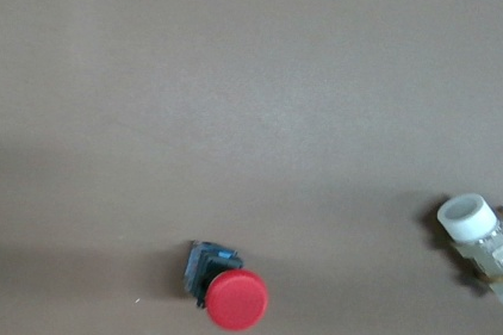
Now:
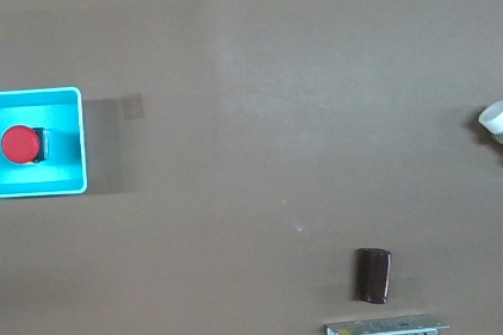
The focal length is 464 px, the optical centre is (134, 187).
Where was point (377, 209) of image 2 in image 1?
[276, 325]
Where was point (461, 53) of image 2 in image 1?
[430, 112]
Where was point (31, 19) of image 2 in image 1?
out of view
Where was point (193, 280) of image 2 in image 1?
out of view
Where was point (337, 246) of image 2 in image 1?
out of view
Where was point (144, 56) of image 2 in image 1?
out of view
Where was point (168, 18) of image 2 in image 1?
out of view
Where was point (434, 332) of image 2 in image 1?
out of view
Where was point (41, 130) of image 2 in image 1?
out of view
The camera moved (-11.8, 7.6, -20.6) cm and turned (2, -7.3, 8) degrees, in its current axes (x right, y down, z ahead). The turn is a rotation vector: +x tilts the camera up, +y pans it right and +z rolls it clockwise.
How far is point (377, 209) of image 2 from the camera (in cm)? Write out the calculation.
Same point in image 1: (276, 325)
Lens distortion: small
Corrected for the turn = (276, 325) rotated by (-2, 7.3, -8) degrees = (366, 324)
Disparity in y = 324 - 209 = 115 px
Pixels from centre = 324 - 187 = 137 px
Depth = (focal length * move down - pixels from centre * move ahead) / disparity = (464 * 7.6 - 137 * (-20.6)) / 115 = (3526.4 - (-2822.2)) / 115 = 6348.6 / 115 = 55.2 cm
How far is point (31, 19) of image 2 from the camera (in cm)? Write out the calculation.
Same point in image 1: out of view, so can't triangulate
Depth ≈ 52.7 cm
